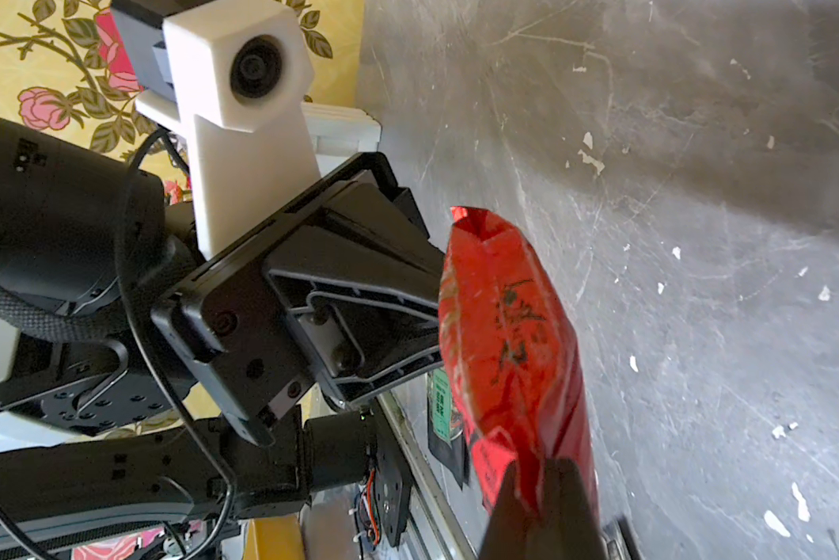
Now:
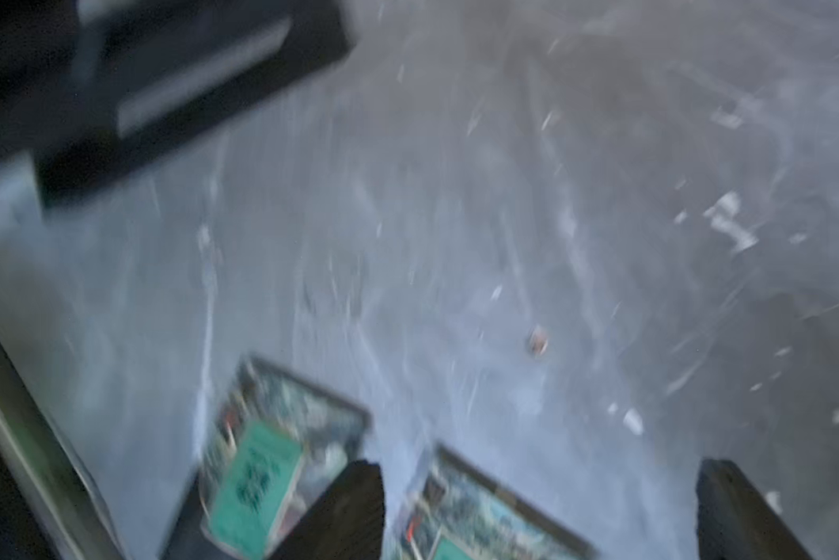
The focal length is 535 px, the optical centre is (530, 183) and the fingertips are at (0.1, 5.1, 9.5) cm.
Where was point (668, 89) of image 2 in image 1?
[549, 63]
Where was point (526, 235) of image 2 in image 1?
[508, 214]
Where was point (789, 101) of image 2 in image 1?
[608, 30]
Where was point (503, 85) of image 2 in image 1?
[483, 110]
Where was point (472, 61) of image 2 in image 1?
[469, 100]
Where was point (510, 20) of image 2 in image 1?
[478, 56]
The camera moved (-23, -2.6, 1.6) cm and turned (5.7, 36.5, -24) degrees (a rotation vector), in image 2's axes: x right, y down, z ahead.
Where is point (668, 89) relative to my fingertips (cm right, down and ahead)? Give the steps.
Match in image 1: (549, 63)
Lens distortion: small
With the camera's turn undone = (549, 63) rotated by (-5.7, -36.5, 24) degrees = (228, 44)
Shift in x = 228 - 668 = -440 px
Pixels from centre = 228 - 530 = -302 px
Depth = (focal length · move right - pixels from centre · move ahead) / shift = (535 · (-23) - (-302) · 1.6) / (-440) = (-12305 - (-483.2)) / (-440) = -11821.8 / (-440) = 26.9 cm
Right of the camera ≈ 6.9 cm
Down from the camera ≈ -4.3 cm
From the fingertips = (right, down, depth) - fingertips = (6.9, -4.3, 26.9) - (0.1, 5.1, 9.5) = (6.8, -9.4, 17.4) cm
Would the fingertips close on that exact spot? no
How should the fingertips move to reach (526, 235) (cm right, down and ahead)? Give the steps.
Match in image 1: (508, 214)
Lens distortion: small
With the camera's turn undone = (508, 214) rotated by (-5.7, -36.5, 24) degrees = (79, 182)
Shift in x = 79 - 526 = -447 px
Pixels from centre = 79 - 530 = -451 px
Depth = (focal length · move right - pixels from centre · move ahead) / shift = (535 · (-23) - (-451) · 1.6) / (-447) = (-12305 - (-721.6)) / (-447) = -11583.4 / (-447) = 25.9 cm
Right of the camera = (x - centre x) · depth / focal length = (526 - 530) · 25.9 / 535 = -0.2 cm
Down from the camera = (y - centre y) · depth / focal length = (235 - 183) · 25.9 / 535 = 2.5 cm
From the fingertips = (right, down, depth) - fingertips = (-0.2, 2.5, 25.9) - (0.1, 5.1, 9.5) = (-0.3, -2.6, 16.4) cm
Would the fingertips close on that exact spot? no
